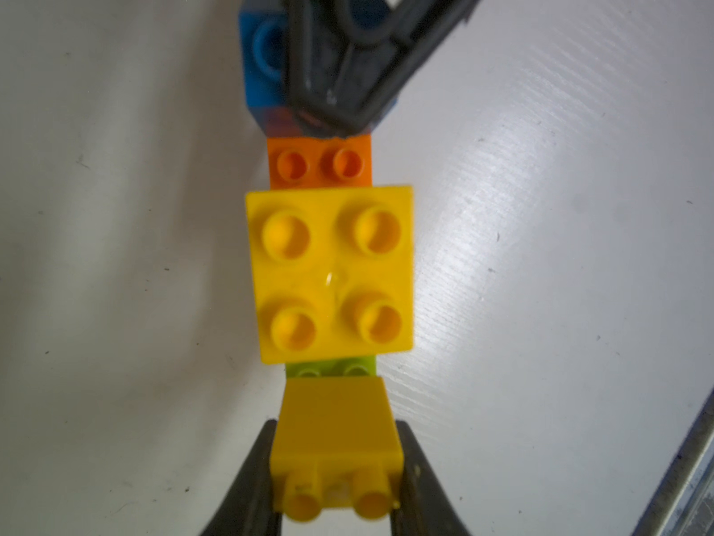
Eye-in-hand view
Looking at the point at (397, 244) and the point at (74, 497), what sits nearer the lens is the point at (397, 244).
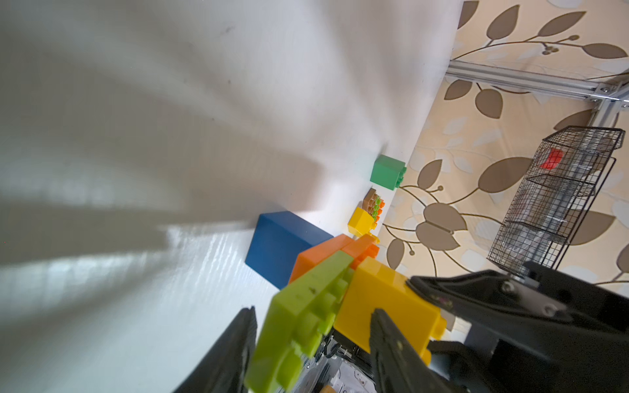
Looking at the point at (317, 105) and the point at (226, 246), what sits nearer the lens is the point at (226, 246).
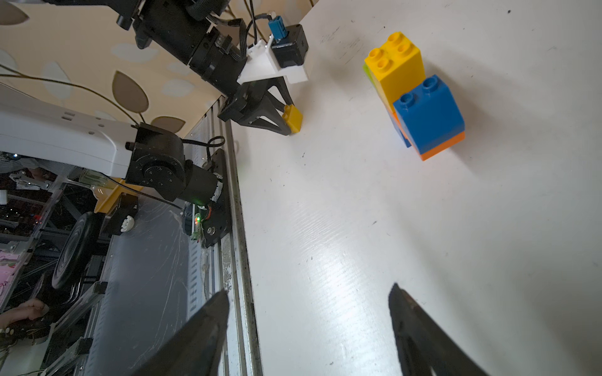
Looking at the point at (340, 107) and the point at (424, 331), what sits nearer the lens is the point at (424, 331).
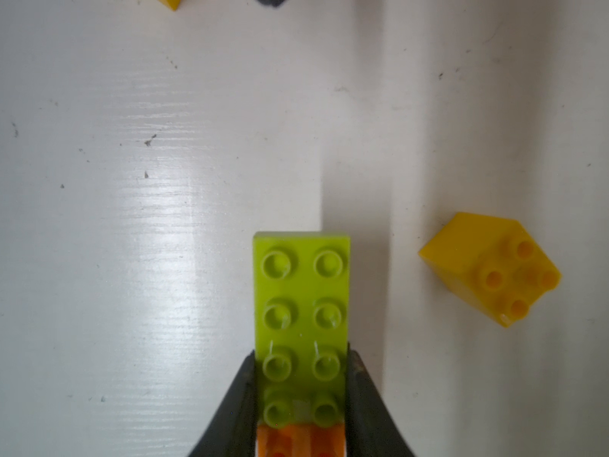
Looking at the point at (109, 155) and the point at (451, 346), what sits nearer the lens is the point at (109, 155).
